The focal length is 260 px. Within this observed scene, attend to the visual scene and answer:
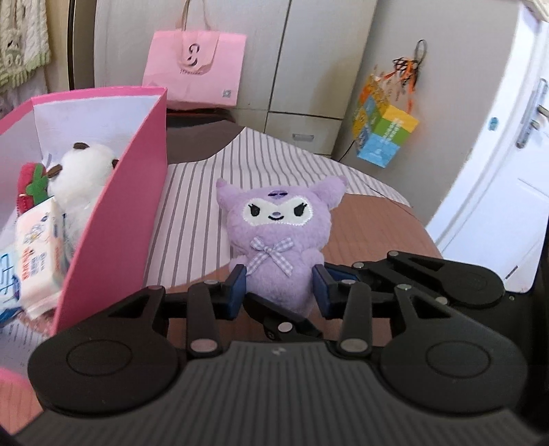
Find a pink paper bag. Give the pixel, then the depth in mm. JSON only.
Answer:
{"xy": [194, 69], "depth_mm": 683}

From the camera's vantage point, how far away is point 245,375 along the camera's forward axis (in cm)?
5.0

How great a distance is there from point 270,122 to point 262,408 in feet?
3.463

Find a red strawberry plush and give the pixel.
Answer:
(29,182)

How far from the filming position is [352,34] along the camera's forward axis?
0.802 meters

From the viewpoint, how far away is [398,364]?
50 mm

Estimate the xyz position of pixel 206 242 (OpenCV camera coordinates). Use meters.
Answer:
(-0.067, 0.029, 0.239)

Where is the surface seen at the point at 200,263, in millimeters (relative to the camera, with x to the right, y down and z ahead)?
(-69, 46, 219)

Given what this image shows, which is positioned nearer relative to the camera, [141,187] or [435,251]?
[141,187]

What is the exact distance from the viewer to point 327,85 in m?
0.948

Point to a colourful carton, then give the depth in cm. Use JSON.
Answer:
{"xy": [384, 137], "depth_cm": 66.4}

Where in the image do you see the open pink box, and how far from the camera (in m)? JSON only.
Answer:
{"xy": [113, 220], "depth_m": 0.120}

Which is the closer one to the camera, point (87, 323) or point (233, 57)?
point (87, 323)

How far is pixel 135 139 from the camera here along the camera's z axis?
5.99 inches

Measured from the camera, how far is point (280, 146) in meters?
0.442

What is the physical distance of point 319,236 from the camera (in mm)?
167

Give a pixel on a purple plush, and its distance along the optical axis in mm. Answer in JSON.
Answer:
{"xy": [278, 226], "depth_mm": 162}

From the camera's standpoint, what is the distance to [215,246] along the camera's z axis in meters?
0.238

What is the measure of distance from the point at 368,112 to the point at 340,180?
655mm

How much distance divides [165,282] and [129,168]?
0.333 feet

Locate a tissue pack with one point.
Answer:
[38,247]

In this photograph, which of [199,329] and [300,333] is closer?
[199,329]

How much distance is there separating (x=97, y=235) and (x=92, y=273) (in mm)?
19
